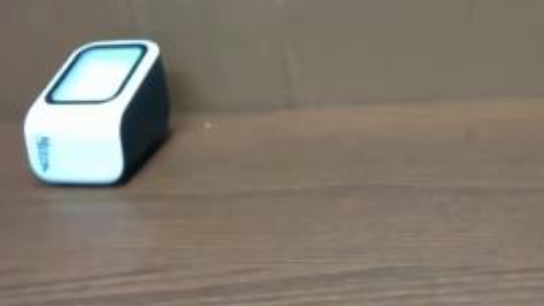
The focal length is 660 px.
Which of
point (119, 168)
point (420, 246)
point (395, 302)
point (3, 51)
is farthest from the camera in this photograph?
point (3, 51)

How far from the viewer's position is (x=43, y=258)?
1.591ft

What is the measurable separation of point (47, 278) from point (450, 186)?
0.939 ft

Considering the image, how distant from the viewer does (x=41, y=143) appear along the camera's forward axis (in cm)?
56.8

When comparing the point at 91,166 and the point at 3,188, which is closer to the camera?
the point at 91,166

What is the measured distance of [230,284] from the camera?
418 millimetres

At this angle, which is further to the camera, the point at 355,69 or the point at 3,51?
the point at 3,51

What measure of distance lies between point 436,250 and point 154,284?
0.18 meters

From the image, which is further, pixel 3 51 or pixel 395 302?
pixel 3 51

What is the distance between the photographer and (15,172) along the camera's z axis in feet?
2.06

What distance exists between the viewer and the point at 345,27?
0.60 meters

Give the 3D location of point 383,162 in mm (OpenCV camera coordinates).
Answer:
(92, 7, 523)

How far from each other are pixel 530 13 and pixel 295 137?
0.24m

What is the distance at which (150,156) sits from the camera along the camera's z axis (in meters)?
0.61

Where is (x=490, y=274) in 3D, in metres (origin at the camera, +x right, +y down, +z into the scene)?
(0.131, 0.073, 0.379)

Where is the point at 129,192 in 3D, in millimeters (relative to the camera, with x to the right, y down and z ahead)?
(-112, 31, 552)

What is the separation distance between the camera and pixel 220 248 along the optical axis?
1.498 feet

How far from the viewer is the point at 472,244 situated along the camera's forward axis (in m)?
0.41

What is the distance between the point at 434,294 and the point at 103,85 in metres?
0.34

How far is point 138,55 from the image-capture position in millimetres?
597

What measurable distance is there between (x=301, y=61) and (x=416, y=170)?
18.3 cm

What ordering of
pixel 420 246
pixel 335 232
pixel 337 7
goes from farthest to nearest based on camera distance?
pixel 337 7 > pixel 335 232 > pixel 420 246

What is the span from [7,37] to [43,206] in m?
0.24
